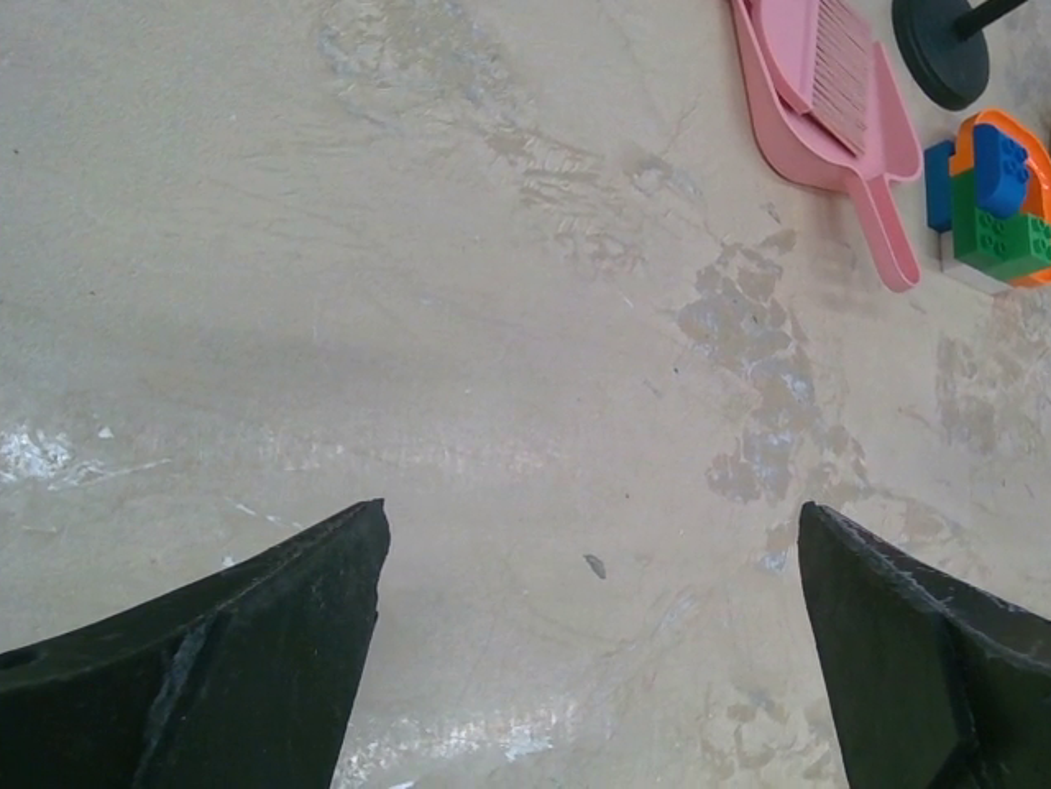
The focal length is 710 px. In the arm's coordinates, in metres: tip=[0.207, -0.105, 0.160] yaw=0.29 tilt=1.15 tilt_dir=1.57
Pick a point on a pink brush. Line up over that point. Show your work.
Pink brush: at (805, 48)
Spot straight below the gripper: (393, 536)
Gap right in the picture ≈ 0.240 m
Gap up in the picture ≈ 0.323 m
Picture right, in the arm's axes = (cos(yaw), sin(yaw)) = (cos(0.29), sin(0.29)) = (0.958, 0.286)
Picture up, in the arm's axes = (-sin(yaw), cos(yaw)) = (-0.286, 0.958)
Move = gap right × picture right + gap up × picture up = 0.240 × (0.958, 0.286) + 0.323 × (-0.286, 0.958) = (0.138, 0.378) m
New position = tip + move = (0.207, -0.105) + (0.138, 0.378) = (0.345, 0.273) m
Length of the move = √(0.138² + 0.378²) = 0.402 m
Lined up before moving (within 0.02 m)? 0.402 ≥ 0.02, so no
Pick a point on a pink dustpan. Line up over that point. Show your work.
Pink dustpan: at (805, 155)
Spot straight below the gripper: (393, 536)
Gap right in the picture ≈ 0.212 m
Gap up in the picture ≈ 0.223 m
Picture right, in the arm's axes = (cos(yaw), sin(yaw)) = (cos(0.29), sin(0.29)) = (0.958, 0.286)
Picture up, in the arm's axes = (-sin(yaw), cos(yaw)) = (-0.286, 0.958)
Move = gap right × picture right + gap up × picture up = 0.212 × (0.958, 0.286) + 0.223 × (-0.286, 0.958) = (0.139, 0.274) m
New position = tip + move = (0.207, -0.105) + (0.139, 0.274) = (0.346, 0.169) m
Length of the move = √(0.139² + 0.274²) = 0.307 m
Lined up before moving (within 0.02 m)? 0.307 ≥ 0.02, so no
